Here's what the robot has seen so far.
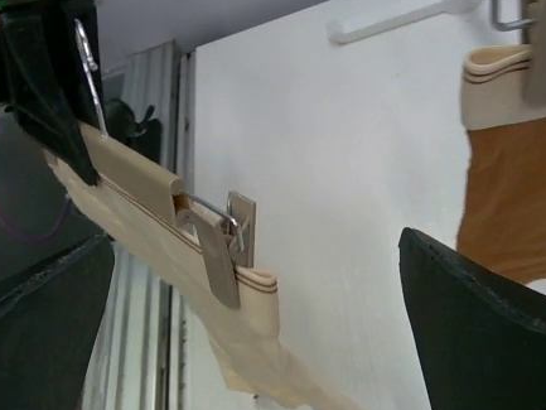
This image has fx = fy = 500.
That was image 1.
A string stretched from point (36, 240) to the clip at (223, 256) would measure 22 inches.
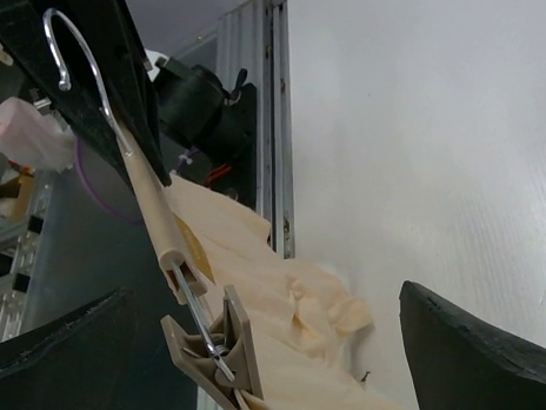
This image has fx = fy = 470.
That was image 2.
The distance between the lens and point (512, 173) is 16 inches.
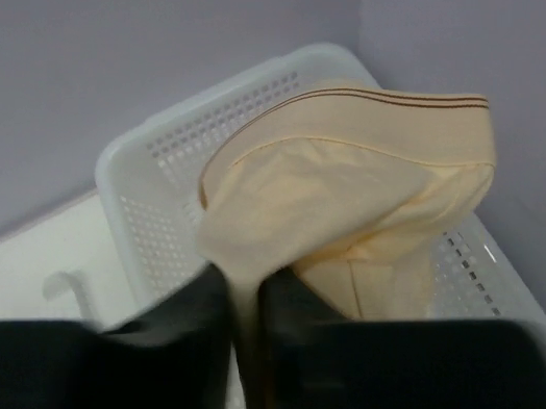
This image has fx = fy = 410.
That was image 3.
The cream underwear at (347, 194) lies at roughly 5 inches from the camera.
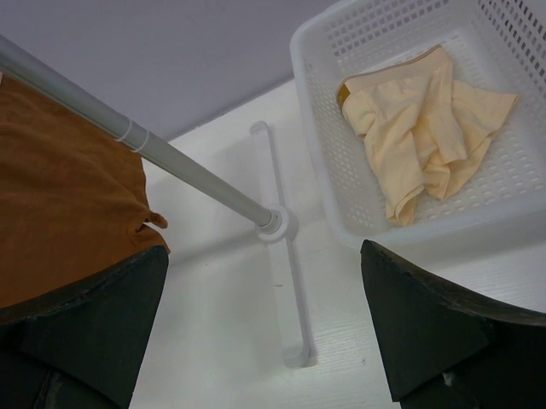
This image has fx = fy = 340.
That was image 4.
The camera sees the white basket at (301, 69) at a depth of 17 inches.
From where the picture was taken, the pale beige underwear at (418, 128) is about 16 inches away.
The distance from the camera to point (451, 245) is 15 inches.
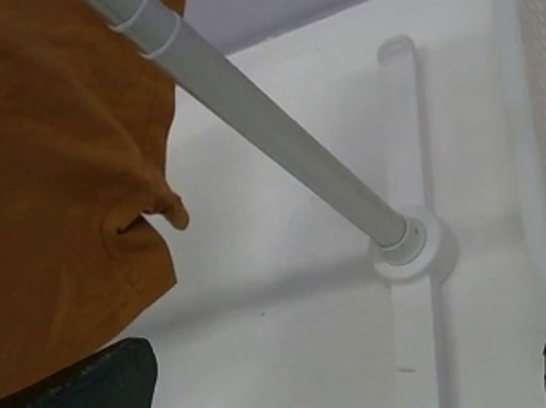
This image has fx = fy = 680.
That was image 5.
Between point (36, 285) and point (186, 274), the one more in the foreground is point (36, 285).
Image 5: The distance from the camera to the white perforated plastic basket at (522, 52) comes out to 15 inches.
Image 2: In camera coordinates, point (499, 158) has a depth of 17 inches.
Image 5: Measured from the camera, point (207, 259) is 23 inches away.
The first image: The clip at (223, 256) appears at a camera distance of 9 inches.
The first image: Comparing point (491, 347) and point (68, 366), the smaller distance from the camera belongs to point (491, 347).
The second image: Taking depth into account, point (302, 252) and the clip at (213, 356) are 14 inches apart.
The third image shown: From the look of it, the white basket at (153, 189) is 16 inches from the camera.
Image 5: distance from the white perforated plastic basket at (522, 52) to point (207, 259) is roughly 13 inches
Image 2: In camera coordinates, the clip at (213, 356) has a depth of 6 inches.
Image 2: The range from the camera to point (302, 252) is 20 inches.
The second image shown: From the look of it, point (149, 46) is 34 inches from the camera.
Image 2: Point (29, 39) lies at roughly 10 inches from the camera.
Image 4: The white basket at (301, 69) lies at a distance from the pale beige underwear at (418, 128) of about 7 inches.
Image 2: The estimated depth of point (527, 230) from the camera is 15 inches.
